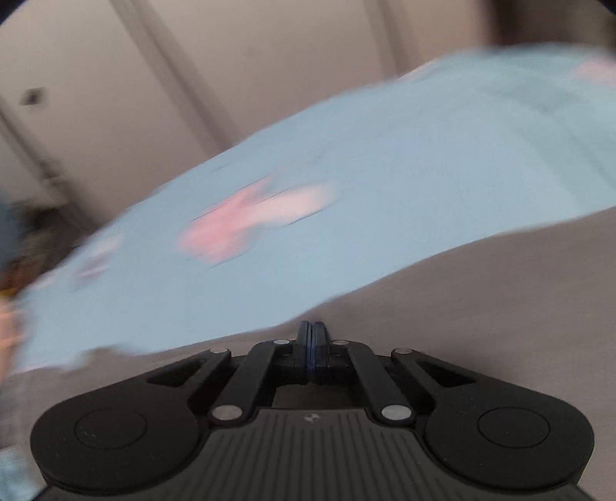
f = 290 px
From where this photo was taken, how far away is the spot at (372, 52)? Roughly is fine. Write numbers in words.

one hundred one centimetres

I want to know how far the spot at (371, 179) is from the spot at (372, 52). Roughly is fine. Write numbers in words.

one hundred twelve centimetres

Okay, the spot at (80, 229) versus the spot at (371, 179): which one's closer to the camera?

the spot at (371, 179)

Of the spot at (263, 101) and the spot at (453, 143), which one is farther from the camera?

the spot at (263, 101)

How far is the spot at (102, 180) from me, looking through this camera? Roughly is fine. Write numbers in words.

one hundred seventeen centimetres

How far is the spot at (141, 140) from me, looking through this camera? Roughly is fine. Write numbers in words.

one hundred ten centimetres

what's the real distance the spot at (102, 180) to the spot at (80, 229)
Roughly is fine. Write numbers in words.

twenty-nine centimetres

